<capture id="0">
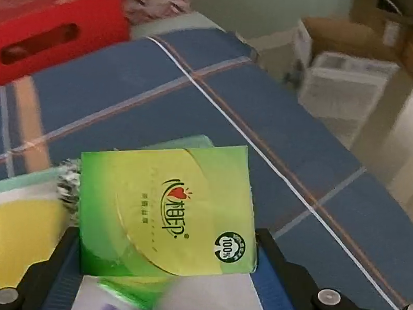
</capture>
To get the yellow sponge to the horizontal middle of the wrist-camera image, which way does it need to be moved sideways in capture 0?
right
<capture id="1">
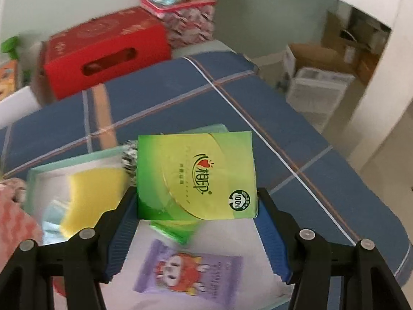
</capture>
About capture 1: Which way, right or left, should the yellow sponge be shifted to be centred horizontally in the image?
right
